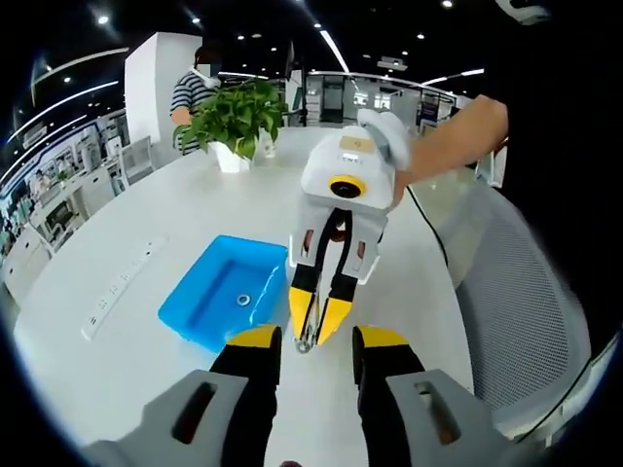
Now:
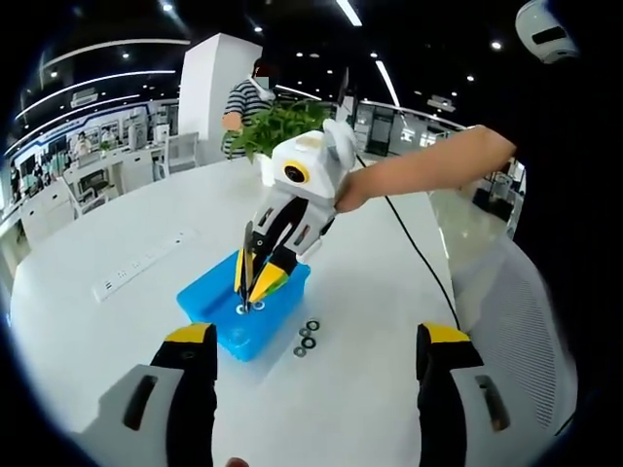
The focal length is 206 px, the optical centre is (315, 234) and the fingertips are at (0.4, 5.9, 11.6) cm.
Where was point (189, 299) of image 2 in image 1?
[171, 312]
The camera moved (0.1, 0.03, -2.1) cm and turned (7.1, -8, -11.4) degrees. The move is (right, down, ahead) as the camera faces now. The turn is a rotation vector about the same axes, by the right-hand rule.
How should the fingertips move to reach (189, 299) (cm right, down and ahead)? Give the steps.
Same point in image 1: (171, 312)
Lens distortion: too large to triangulate
Depth ≈ 23.1 cm
Right of the camera ≈ -17.1 cm
Down from the camera ≈ 8.8 cm
Offset = (right, down, depth) − fingertips = (-17.1, 8.8, 23.1) − (0.4, 5.9, 11.6) = (-17.5, 2.9, 11.5) cm
Between the fingers? no
